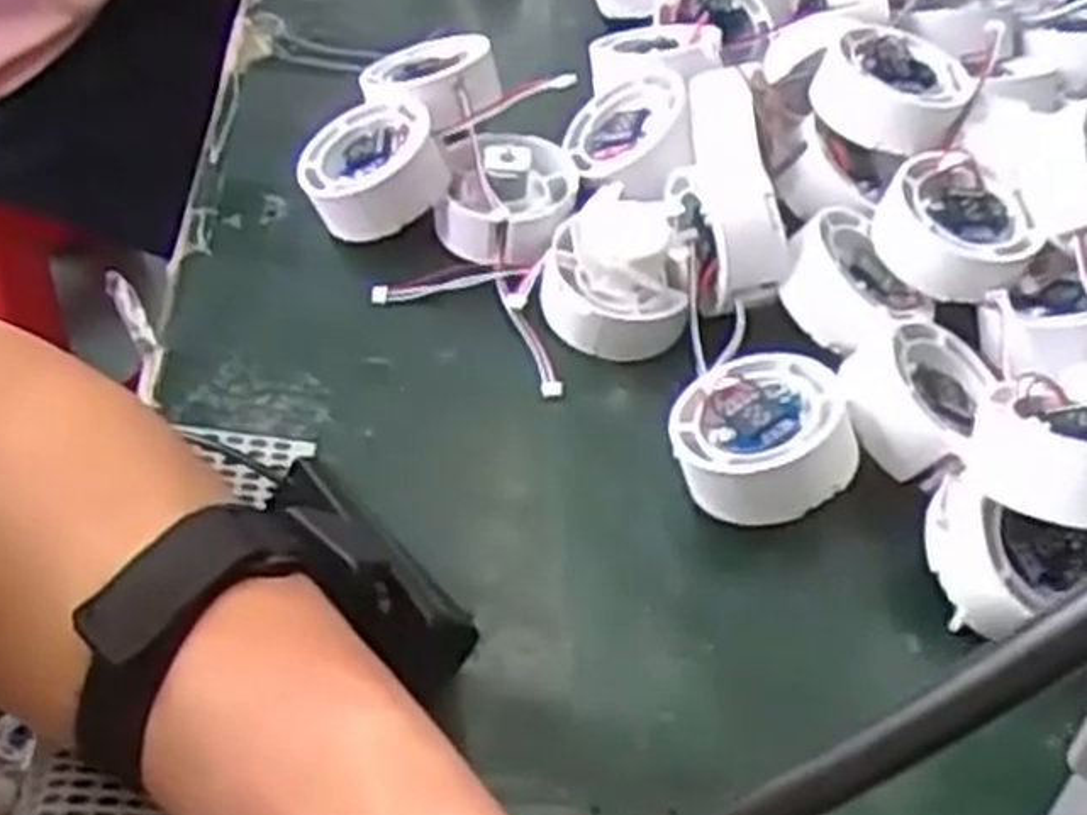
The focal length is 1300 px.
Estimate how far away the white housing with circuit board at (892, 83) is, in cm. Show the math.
Edges: (822, 58), (954, 124)
Real span: about 5.6 cm
Span in pixels = sqrt((954 - 822)^2 + (124 - 58)^2) = 148 px
Depth = focal length * real span / span in pixels = 1300 * 5.6 / 148 = 49.2 cm
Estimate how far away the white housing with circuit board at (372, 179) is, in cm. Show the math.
Edges: (306, 197), (430, 119)
Real span: about 5.6 cm
Span in pixels = sqrt((430 - 306)^2 + (197 - 119)^2) = 146 px
Depth = focal length * real span / span in pixels = 1300 * 5.6 / 146 = 49.9 cm
